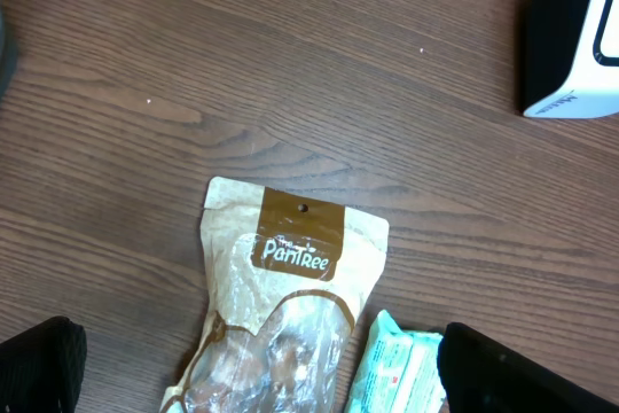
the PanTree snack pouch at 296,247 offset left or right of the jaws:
Right by 3 cm
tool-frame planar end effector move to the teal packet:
Right by 11 cm, down by 18 cm
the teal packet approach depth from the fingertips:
13 cm
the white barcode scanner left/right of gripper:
Right
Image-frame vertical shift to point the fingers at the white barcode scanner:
Up
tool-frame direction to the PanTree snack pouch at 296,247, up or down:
Down
